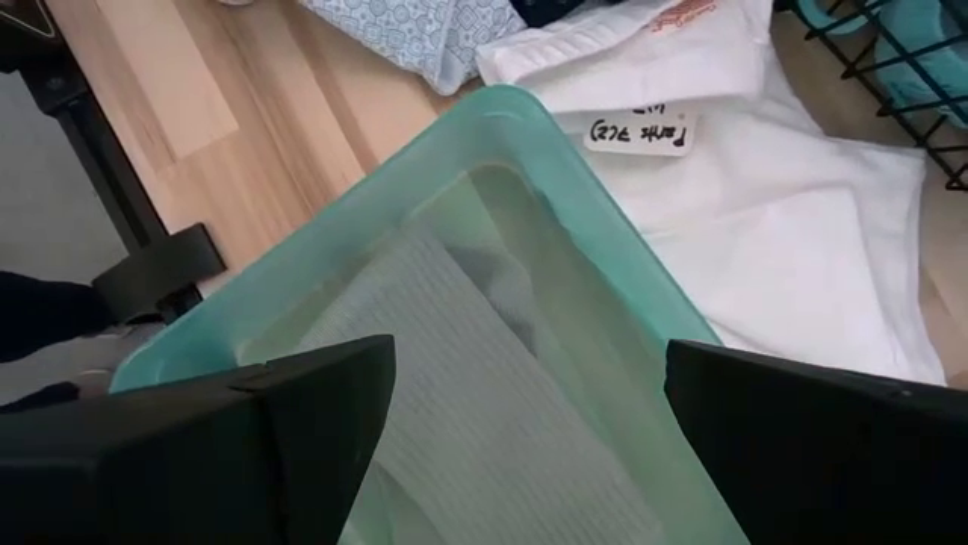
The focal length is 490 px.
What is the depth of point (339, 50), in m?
0.238
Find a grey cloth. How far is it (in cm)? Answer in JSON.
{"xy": [508, 474], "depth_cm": 22.3}
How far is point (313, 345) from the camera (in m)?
0.189
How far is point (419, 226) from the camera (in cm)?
21.0
